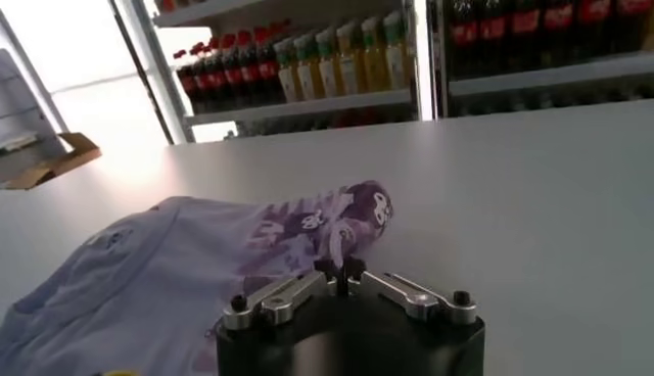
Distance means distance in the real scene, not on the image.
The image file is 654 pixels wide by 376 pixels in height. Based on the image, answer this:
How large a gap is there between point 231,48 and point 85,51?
1.610 m

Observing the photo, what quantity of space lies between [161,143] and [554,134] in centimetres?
234.2

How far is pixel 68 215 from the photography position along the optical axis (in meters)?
0.485

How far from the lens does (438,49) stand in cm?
86.9

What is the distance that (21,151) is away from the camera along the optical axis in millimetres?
2482

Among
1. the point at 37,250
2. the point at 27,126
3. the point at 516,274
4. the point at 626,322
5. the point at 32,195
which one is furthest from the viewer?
the point at 27,126

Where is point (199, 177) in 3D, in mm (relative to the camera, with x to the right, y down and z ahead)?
(-197, -19, 502)

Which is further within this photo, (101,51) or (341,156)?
(101,51)

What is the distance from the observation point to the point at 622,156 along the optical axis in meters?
0.315

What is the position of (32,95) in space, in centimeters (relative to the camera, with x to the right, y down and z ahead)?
(-224.7, -70.8, 249.9)

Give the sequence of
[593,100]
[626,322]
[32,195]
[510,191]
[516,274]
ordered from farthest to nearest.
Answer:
[593,100]
[32,195]
[510,191]
[516,274]
[626,322]

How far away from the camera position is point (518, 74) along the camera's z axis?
85.0 cm

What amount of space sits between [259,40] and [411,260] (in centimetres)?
103.9

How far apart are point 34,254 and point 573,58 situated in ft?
3.690

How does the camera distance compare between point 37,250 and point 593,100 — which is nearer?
point 37,250

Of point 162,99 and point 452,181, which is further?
point 162,99

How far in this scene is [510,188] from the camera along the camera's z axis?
30.9 centimetres

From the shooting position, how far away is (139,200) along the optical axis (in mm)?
474

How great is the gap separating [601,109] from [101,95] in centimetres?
270.3

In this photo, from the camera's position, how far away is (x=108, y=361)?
0.215 metres

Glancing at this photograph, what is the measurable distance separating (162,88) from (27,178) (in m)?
1.268

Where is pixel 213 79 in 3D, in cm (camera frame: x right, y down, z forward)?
(-41.9, -39.3, 118.7)

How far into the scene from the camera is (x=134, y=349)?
218mm
